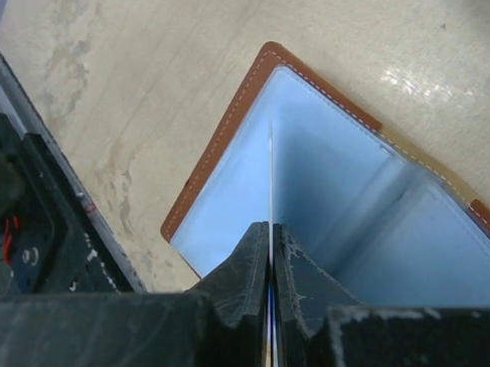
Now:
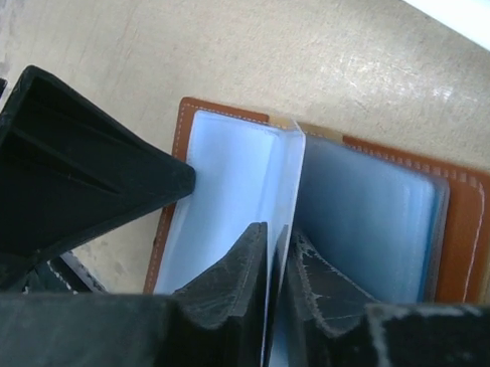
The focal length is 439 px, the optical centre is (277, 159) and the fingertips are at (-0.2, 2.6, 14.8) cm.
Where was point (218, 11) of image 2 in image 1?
[353, 48]
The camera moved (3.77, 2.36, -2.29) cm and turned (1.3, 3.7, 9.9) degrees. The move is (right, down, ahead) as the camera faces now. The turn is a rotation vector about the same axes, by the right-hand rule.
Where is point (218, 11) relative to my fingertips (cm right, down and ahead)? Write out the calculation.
In image 1: (353, 48)
Lens distortion: small
With the camera's turn undone = (353, 48) rotated by (-1.3, -3.7, -9.9) degrees = (305, 50)
Shift in x = 305 - 218 = 87 px
Pixels from centre = 305 - 277 = 28 px
Depth = (focal length · move right - pixels from centre · move ahead) / shift = (439 · 3.77 - 28 · (-2.29)) / 87 = (1655.03 - (-64.12)) / 87 = 1719.15 / 87 = 19.8 cm
Right of the camera = (x - centre x) · depth / focal length = (218 - 277) · 19.8 / 439 = -2.7 cm
Down from the camera = (y - centre y) · depth / focal length = (11 - 159) · 19.8 / 439 = -6.7 cm
From the fingertips = (right, down, depth) - fingertips = (-2.7, -6.7, 19.8) - (-0.2, 2.6, 14.8) = (-2.5, -9.3, 5.0) cm
Between the fingers? no
